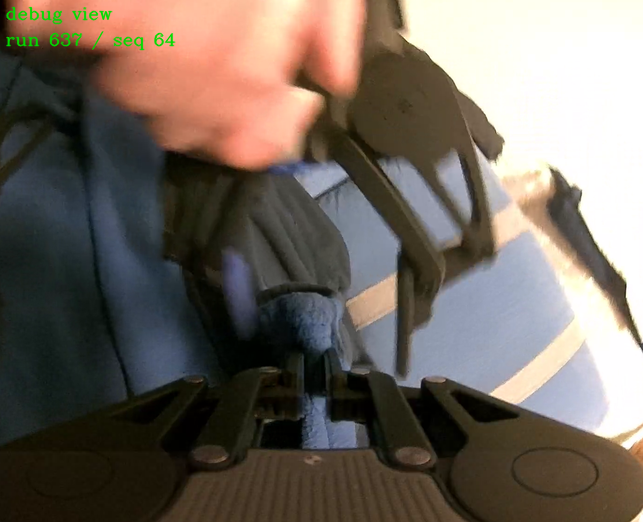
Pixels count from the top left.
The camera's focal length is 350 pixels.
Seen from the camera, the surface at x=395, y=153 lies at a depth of 13 centimeters.
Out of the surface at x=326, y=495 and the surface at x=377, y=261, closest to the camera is the surface at x=326, y=495.
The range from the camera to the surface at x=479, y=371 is 43 centimeters.
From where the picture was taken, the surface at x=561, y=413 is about 39 centimeters away.
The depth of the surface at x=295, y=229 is 43 centimeters.
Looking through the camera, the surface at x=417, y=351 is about 45 centimeters away.
